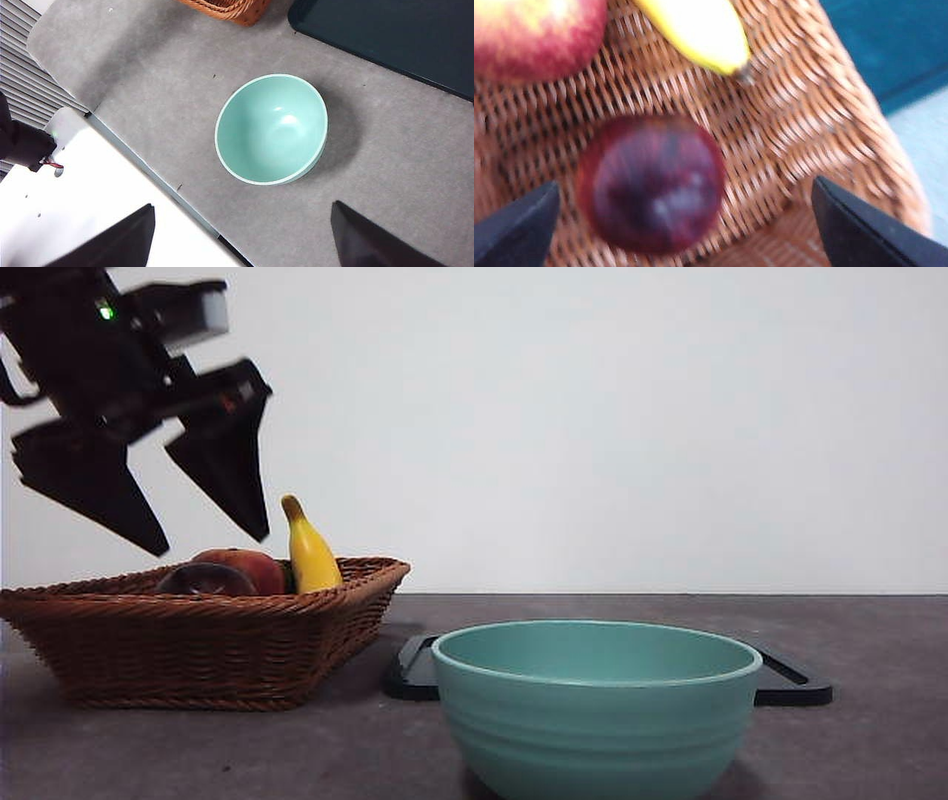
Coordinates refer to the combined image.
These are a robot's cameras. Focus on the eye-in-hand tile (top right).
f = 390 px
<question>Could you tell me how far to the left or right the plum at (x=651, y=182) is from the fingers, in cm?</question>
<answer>1.4 cm to the left</answer>
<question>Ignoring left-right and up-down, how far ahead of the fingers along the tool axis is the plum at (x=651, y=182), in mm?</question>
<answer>18 mm</answer>
